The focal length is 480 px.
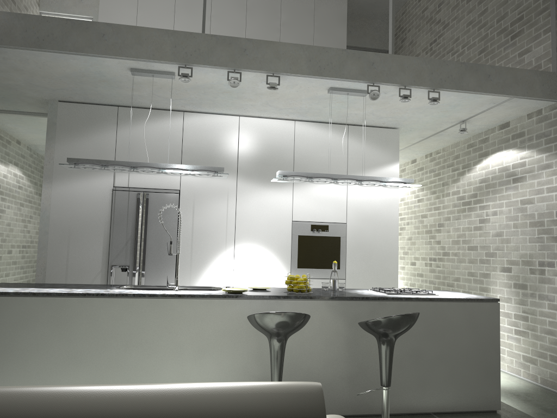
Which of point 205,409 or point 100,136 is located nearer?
point 205,409

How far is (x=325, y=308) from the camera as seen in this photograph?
13.1 ft

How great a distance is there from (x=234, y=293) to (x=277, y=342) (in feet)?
2.39

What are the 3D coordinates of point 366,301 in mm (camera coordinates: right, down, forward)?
(745, 782, 4066)

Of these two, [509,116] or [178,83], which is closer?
[178,83]

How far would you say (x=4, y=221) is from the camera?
5950mm

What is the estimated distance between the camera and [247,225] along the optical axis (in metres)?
5.84

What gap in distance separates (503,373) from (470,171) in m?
2.62

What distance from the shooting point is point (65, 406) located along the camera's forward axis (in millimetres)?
2046

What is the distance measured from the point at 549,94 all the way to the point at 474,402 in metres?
3.19

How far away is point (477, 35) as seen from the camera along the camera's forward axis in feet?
21.6

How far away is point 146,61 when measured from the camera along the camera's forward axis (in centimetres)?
433

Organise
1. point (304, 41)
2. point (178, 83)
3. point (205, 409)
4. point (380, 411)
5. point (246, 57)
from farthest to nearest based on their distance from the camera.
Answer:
point (304, 41), point (178, 83), point (246, 57), point (380, 411), point (205, 409)

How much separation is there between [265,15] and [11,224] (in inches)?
207

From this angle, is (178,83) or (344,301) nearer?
(344,301)

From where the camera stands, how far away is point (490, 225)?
20.0 feet

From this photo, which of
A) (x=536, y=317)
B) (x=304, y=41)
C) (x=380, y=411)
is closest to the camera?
(x=380, y=411)

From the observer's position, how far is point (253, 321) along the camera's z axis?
3.38m

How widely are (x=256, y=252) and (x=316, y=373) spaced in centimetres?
214

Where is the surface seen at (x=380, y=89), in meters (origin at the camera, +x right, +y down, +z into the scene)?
(1.03, -1.21, 4.88)

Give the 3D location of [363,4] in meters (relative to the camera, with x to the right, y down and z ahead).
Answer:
(1.60, -3.83, 9.05)

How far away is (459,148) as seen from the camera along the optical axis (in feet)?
22.6

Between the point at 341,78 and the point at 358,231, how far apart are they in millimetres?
2172
